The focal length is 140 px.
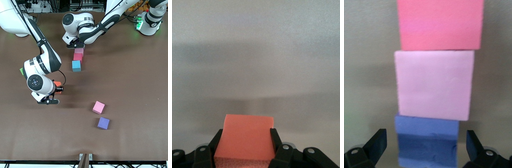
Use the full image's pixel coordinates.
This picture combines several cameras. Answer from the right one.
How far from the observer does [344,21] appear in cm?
16.9

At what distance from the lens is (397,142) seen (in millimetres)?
222

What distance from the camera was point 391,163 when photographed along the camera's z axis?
0.242 meters

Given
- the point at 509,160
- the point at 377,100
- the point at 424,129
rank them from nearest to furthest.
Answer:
the point at 509,160
the point at 424,129
the point at 377,100

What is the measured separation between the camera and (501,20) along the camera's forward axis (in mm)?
134

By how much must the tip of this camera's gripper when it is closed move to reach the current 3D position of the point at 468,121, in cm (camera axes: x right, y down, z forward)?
(5.6, -1.3, 1.7)

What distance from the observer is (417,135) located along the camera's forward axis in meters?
0.128

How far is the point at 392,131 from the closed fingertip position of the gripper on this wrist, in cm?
7.6

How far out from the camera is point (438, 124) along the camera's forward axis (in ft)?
0.394

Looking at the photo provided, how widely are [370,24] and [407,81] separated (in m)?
0.099

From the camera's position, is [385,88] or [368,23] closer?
[368,23]

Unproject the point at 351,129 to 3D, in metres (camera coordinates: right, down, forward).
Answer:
(-0.128, 0.076, 0.232)

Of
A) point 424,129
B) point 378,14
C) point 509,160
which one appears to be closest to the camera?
point 509,160

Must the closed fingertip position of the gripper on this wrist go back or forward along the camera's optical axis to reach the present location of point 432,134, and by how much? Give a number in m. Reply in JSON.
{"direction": "back", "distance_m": 0.039}

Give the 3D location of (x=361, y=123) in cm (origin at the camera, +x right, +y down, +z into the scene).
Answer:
(-10.7, 6.3, 22.3)

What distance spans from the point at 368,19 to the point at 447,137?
6.20 inches

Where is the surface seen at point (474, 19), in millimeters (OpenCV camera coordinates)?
(33, -45, 93)

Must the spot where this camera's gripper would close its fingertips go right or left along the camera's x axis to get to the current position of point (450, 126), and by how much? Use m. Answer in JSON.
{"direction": "right", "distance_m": 0.022}

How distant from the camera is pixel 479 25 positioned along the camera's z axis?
0.307ft

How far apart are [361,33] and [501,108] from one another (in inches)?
7.76

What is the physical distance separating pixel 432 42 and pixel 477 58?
72mm

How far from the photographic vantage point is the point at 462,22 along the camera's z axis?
0.312 feet

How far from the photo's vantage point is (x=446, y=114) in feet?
0.384

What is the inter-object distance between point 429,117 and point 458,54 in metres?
0.060

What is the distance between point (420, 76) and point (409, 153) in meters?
0.083

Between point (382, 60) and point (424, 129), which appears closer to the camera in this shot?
point (424, 129)
